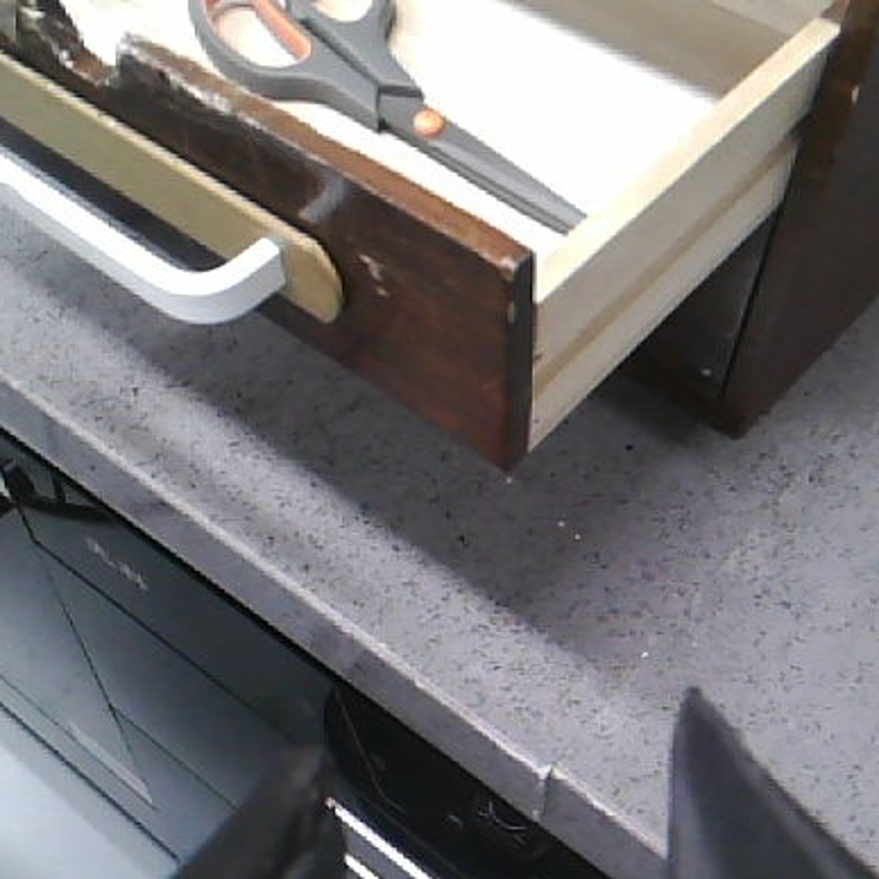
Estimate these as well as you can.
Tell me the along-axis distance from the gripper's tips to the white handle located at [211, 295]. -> About 19.9 cm.
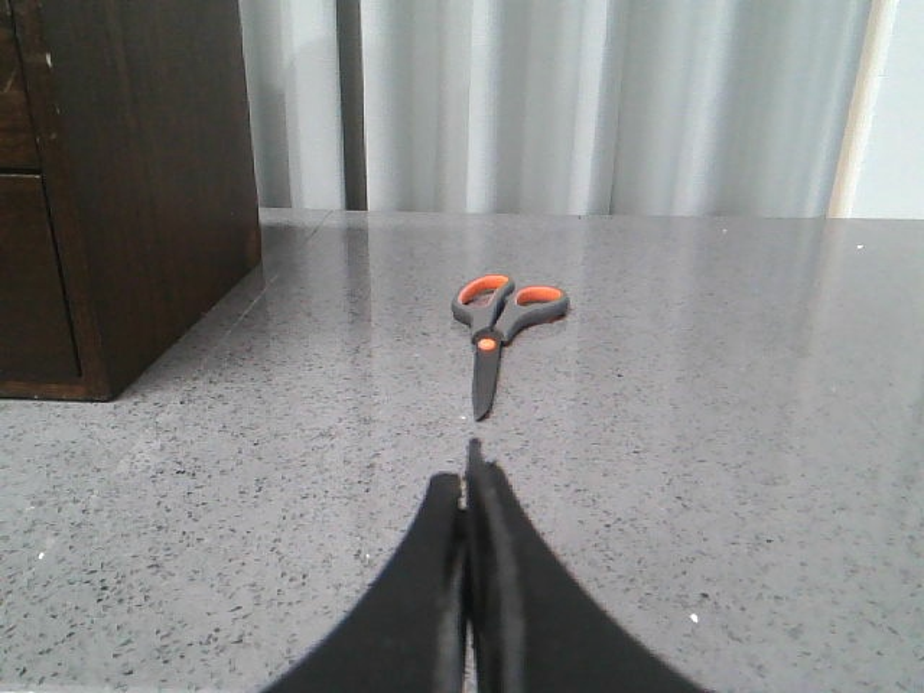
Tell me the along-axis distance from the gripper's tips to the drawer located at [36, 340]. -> About 21.7 cm.
